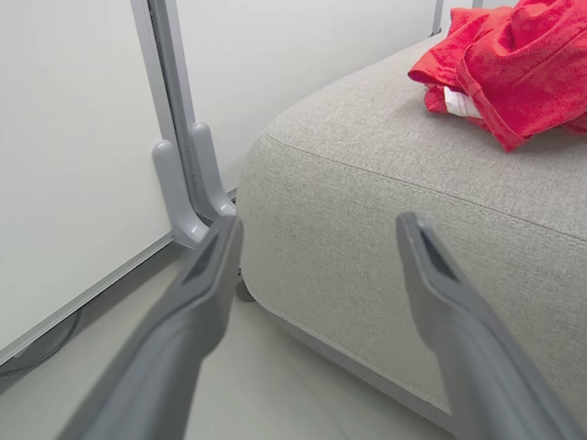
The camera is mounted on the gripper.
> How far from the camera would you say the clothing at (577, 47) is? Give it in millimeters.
about 265 mm
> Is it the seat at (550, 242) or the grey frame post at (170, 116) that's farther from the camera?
the grey frame post
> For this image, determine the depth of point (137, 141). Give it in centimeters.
about 62.2 cm
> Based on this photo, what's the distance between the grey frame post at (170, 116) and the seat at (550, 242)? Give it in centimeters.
about 55.8 cm
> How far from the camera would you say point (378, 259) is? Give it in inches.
about 14.3 in
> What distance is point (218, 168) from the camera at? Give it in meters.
about 0.763 m
